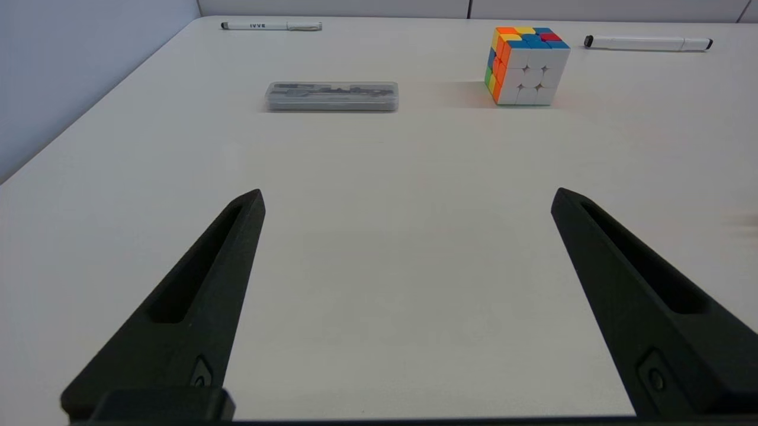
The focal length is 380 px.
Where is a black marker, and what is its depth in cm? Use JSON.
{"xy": [647, 43], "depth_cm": 48.6}
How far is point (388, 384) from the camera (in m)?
0.172
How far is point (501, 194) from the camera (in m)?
0.272
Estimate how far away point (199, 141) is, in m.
0.324
